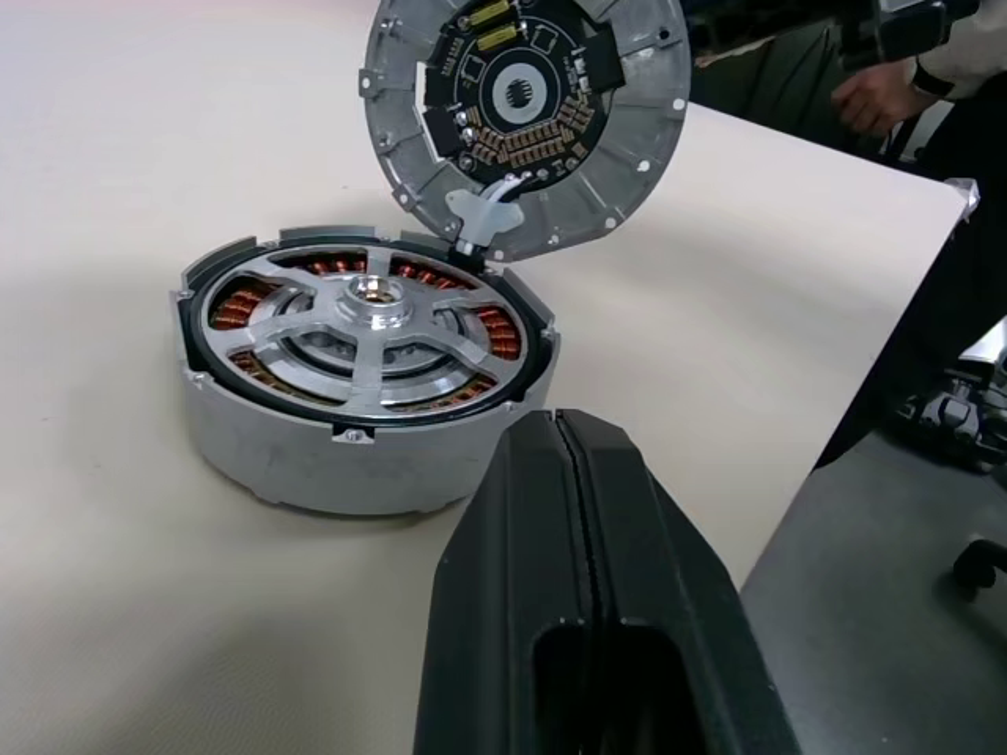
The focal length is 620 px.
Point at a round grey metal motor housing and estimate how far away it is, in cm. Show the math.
Location: (357, 373)
Opposite edges: (181, 371), (551, 371)
Span in pixels = 551 - 181 = 370 px
True span ≈ 7.9 cm
Distance from the camera = focal length * true span / span in pixels = 620 * 7.9 / 370 = 13.2 cm
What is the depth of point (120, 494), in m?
0.127
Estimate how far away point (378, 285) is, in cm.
15.4
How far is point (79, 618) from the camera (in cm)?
10.5
